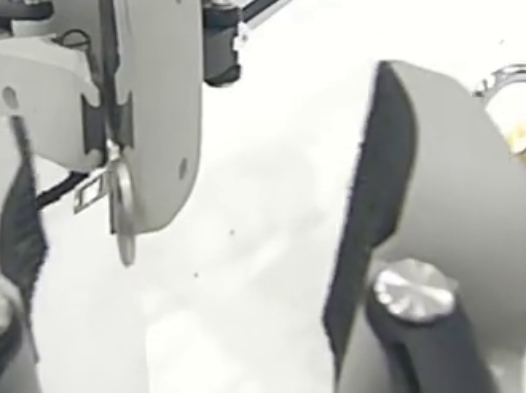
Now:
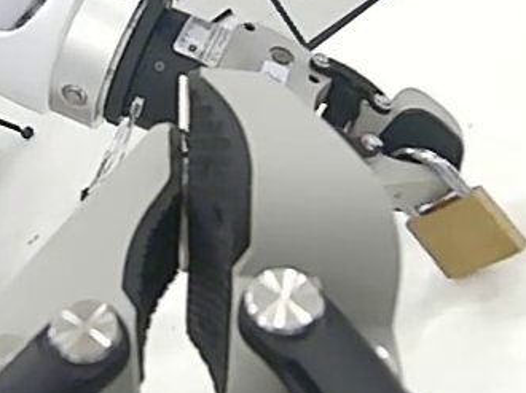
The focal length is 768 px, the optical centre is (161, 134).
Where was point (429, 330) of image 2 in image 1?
hidden
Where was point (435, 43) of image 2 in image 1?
out of view
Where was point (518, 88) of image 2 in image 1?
out of view
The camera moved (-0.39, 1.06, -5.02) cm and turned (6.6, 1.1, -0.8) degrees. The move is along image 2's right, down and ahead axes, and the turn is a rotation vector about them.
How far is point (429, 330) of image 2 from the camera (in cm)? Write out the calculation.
Same point in image 1: hidden, so can't triangulate
Estimated depth: about 34.5 cm
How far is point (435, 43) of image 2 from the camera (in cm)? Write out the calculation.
Same point in image 1: out of view, so can't triangulate
Estimated depth: about 52.4 cm
